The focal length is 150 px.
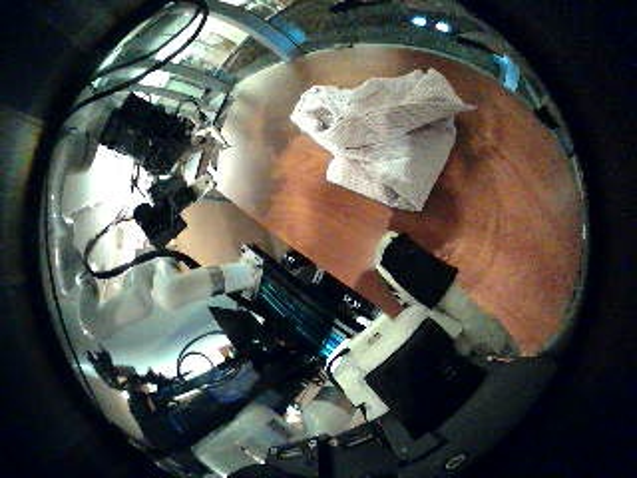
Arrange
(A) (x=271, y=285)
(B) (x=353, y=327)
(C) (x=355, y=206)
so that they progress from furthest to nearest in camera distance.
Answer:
(A) (x=271, y=285) > (B) (x=353, y=327) > (C) (x=355, y=206)

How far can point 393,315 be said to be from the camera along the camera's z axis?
0.748 ft

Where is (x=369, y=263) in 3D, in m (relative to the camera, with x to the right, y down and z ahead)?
(0.099, 0.051, 0.254)

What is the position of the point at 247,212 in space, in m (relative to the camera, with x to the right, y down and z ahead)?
(-0.202, -0.072, 0.440)

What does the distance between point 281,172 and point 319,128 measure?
18.4 centimetres

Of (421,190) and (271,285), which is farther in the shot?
(271,285)

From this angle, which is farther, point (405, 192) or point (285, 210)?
point (285, 210)

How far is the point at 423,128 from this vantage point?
18.0 centimetres

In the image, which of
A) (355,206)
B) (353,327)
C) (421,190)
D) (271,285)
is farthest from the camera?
(271,285)

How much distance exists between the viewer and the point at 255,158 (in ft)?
1.38

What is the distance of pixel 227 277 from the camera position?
410 mm

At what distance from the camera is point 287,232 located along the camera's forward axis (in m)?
0.35

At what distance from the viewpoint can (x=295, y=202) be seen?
1.107 ft

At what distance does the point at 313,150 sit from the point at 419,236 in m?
0.27

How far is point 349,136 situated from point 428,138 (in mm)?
135

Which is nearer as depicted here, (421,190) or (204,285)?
(421,190)

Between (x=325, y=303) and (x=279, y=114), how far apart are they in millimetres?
567

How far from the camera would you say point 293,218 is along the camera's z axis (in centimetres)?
34.1

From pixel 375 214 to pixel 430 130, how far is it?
18.0cm

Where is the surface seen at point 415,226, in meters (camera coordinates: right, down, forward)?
(0.163, -0.015, 0.212)

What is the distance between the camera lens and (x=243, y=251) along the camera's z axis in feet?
1.73

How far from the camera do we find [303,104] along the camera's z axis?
21.6 cm

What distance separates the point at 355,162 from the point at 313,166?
0.10 meters
